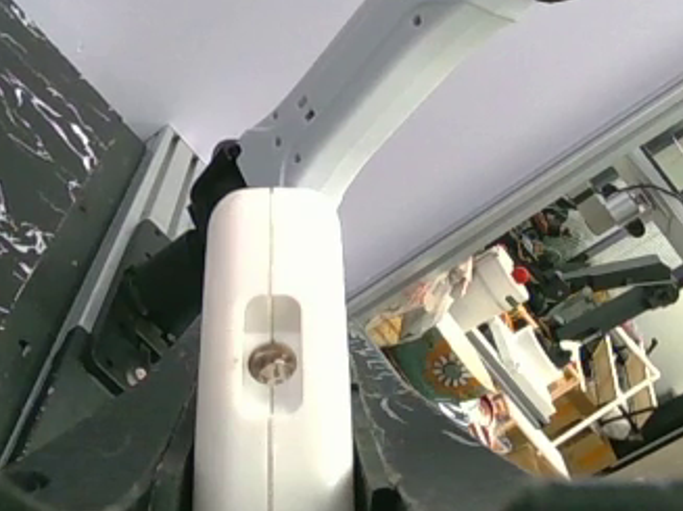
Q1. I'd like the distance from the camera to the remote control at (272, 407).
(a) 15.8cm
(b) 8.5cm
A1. (b)

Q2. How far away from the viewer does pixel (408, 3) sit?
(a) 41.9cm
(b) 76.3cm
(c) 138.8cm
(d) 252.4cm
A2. (a)

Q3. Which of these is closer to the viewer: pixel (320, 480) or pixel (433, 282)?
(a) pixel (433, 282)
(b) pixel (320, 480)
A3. (b)

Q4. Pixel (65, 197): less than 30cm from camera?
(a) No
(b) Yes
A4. (a)

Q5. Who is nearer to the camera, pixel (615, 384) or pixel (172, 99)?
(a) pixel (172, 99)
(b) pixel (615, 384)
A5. (a)

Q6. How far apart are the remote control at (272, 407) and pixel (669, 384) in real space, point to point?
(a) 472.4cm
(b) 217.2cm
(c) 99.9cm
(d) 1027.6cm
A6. (a)

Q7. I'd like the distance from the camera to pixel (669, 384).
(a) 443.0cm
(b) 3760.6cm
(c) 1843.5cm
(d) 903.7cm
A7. (a)

